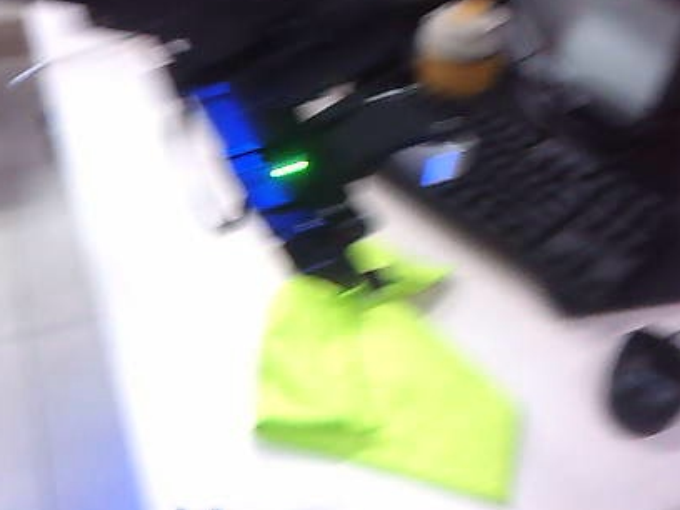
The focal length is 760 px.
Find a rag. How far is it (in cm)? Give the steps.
Position in the image: (382, 385)
Opposite edges: (264, 329), (506, 391)
Apparent size = √((506 - 264)² + (391 - 329)²) = 250 px
True size ≈ 19.1 cm
Depth = focal length · true size / apparent size = 760 · 19.1 / 250 = 58.1 cm
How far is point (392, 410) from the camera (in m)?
0.574
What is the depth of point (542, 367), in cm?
61.4
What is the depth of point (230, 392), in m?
0.593
